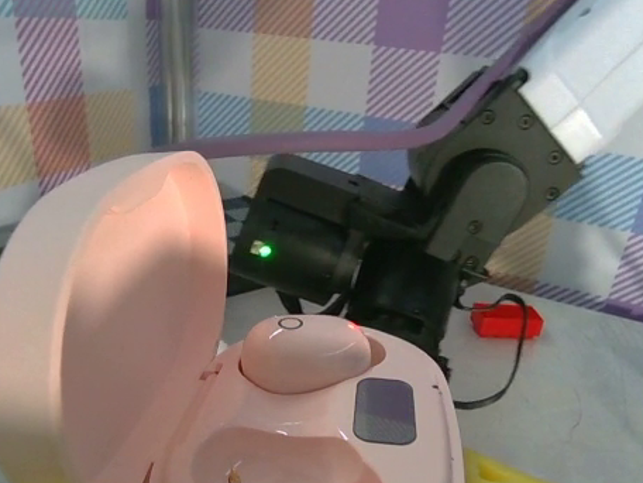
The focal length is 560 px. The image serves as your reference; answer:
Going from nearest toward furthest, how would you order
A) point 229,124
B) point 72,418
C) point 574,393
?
point 72,418
point 574,393
point 229,124

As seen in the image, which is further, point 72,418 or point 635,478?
point 635,478

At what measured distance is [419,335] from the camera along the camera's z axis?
0.932ft

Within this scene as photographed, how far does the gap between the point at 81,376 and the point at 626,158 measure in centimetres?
71.2

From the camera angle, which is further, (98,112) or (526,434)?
(98,112)

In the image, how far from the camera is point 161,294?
0.292 ft

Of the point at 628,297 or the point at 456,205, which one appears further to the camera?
the point at 628,297

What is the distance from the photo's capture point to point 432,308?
0.291 meters

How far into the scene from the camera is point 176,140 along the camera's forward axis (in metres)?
0.856

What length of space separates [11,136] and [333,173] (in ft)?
1.557

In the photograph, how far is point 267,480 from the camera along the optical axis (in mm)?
66

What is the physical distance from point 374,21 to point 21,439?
0.739m

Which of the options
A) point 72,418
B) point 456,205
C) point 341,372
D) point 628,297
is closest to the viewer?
point 72,418

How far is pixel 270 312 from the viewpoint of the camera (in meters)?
0.566

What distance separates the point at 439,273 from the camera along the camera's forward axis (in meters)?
0.297

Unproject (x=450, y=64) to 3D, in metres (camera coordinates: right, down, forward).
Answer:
(0.159, -0.217, 0.701)

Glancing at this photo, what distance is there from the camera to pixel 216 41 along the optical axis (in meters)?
0.810

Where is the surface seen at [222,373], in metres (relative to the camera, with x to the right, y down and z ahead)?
(-0.016, 0.021, 0.086)

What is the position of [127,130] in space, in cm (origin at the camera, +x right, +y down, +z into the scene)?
(-27.4, -15.6, 78.4)

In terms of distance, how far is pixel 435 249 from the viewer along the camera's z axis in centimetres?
26.9

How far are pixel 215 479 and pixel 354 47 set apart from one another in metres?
0.732

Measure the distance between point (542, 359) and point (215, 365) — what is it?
0.507 metres

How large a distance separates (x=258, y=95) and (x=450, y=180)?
1.961ft
